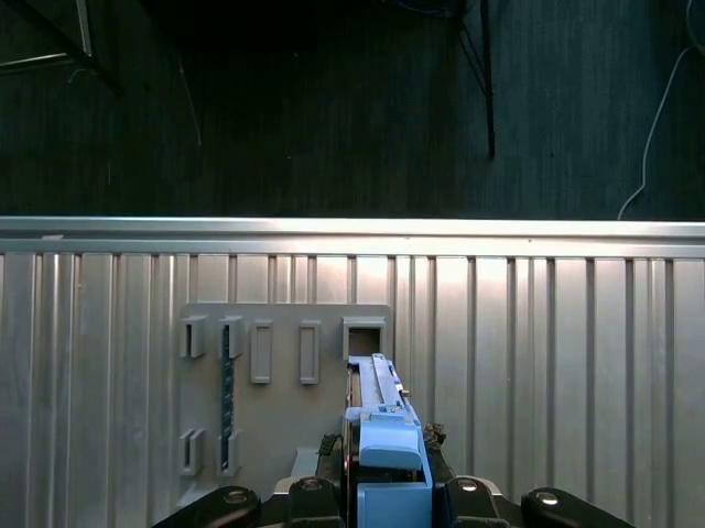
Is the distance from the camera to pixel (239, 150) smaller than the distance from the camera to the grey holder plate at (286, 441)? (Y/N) N.
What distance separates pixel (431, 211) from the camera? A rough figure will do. I'd estimate 1248 millimeters.
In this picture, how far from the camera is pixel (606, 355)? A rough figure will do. Its depth is about 433 millimeters.
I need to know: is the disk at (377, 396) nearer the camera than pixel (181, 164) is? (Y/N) Y.
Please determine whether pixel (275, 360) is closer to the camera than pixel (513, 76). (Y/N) Y.
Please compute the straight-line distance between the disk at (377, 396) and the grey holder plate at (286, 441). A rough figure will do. Approximately 281 millimeters.
